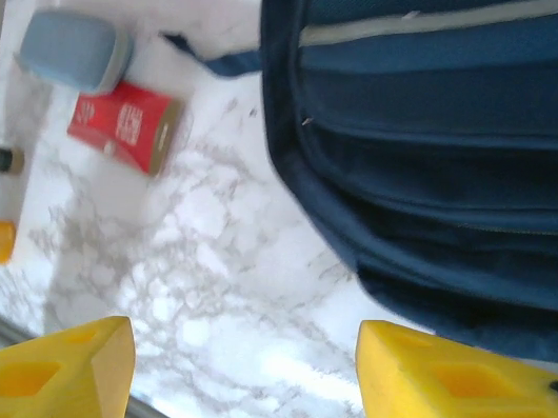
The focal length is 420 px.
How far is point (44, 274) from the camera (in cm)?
50.0
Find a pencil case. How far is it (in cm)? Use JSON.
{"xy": [75, 51], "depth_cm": 43.0}
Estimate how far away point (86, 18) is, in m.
0.44
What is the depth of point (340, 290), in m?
0.29
